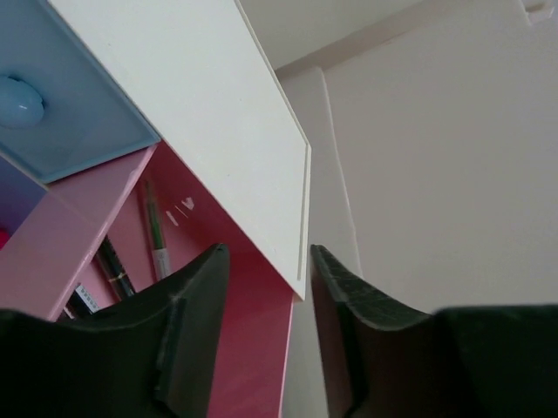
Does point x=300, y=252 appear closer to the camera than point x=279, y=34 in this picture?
yes
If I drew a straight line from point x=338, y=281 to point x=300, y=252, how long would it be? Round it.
6 inches
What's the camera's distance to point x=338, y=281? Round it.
4 inches
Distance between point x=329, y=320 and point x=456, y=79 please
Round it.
21 inches
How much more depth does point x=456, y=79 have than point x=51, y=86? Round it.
16 inches
